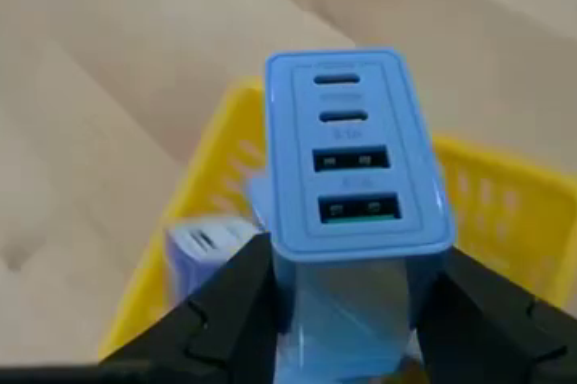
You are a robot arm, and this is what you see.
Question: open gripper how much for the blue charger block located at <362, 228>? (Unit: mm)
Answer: around 28mm

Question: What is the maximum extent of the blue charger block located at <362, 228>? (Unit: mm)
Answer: around 67mm

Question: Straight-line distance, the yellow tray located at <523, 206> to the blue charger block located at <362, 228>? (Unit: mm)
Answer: around 82mm

